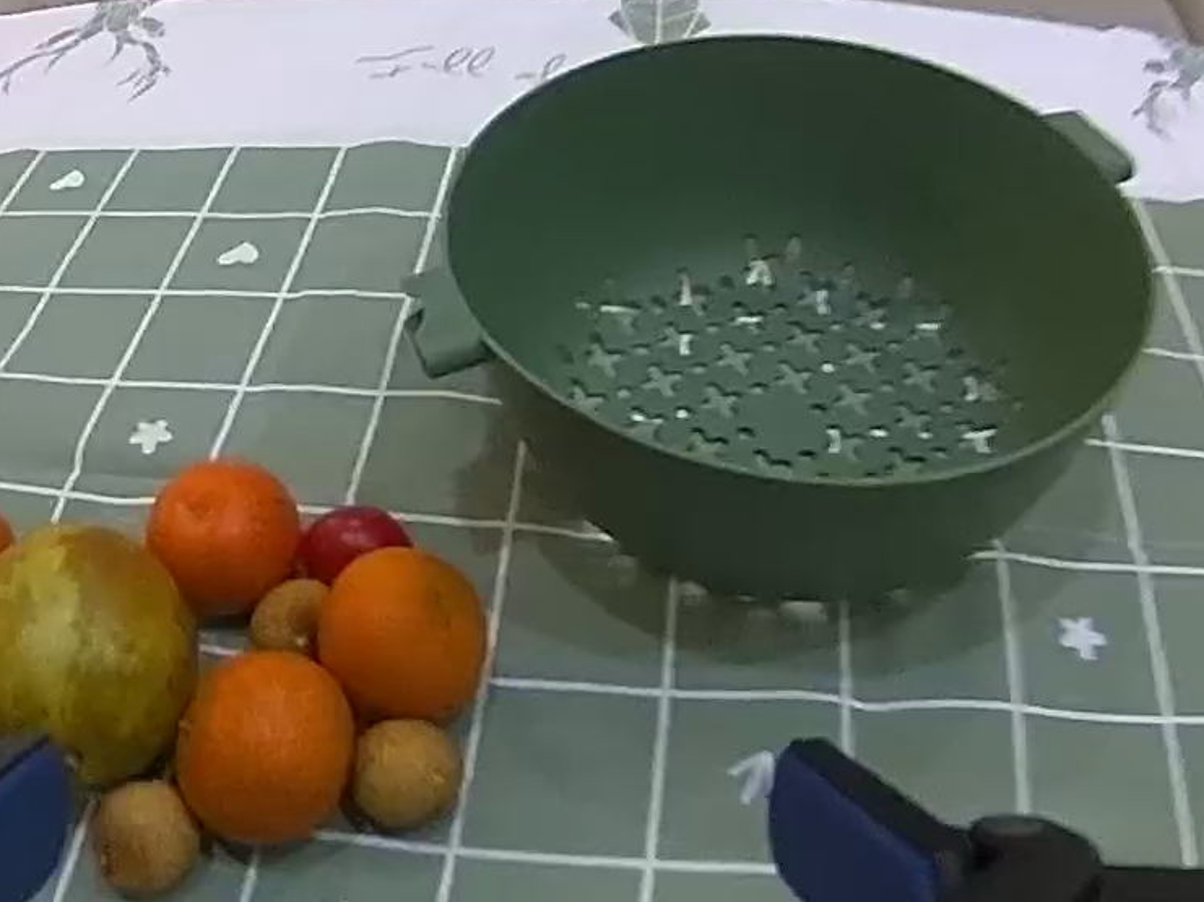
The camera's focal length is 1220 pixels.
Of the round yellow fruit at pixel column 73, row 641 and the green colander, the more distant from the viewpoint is the green colander.
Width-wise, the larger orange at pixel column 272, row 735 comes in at 4.1 cm.
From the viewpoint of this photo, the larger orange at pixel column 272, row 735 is 26.8 cm away.
